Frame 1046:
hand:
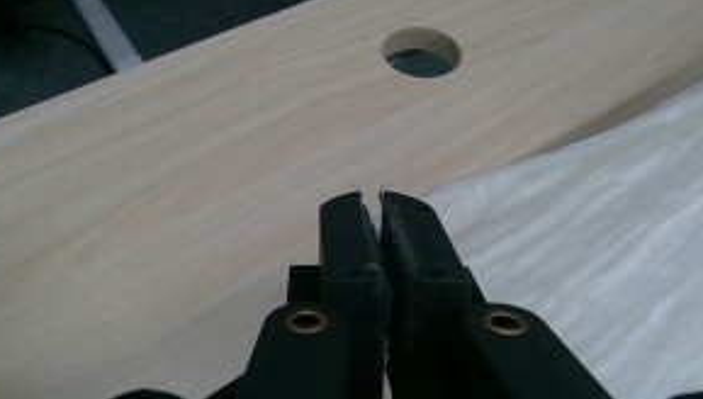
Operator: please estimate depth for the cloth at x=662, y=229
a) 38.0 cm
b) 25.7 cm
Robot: b) 25.7 cm
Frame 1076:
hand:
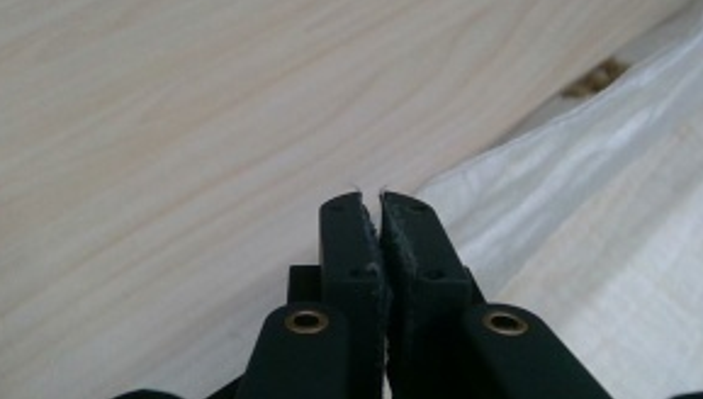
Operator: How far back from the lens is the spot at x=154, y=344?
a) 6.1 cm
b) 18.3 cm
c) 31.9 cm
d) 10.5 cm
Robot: b) 18.3 cm
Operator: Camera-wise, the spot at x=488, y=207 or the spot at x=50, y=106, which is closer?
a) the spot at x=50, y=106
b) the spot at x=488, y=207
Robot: b) the spot at x=488, y=207
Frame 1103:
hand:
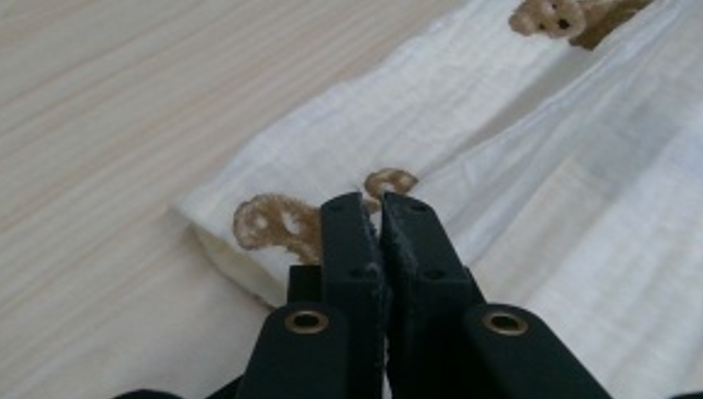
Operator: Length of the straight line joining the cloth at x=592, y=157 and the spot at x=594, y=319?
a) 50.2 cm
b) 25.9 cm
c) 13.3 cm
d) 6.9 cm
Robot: d) 6.9 cm
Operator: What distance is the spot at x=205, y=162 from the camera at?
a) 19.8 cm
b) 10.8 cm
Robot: a) 19.8 cm
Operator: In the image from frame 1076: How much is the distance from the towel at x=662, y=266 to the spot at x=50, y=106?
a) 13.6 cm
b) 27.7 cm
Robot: b) 27.7 cm
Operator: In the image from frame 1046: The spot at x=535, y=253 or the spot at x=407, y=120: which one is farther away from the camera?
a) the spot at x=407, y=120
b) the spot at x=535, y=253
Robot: a) the spot at x=407, y=120
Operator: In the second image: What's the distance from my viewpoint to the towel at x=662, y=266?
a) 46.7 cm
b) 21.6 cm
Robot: b) 21.6 cm
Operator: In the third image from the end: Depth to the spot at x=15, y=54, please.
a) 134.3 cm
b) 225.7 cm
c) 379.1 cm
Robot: a) 134.3 cm
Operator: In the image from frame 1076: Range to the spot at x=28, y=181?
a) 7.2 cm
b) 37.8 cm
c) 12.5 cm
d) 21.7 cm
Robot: d) 21.7 cm
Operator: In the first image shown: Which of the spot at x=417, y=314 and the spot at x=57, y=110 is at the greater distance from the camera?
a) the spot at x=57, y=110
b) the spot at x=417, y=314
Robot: a) the spot at x=57, y=110
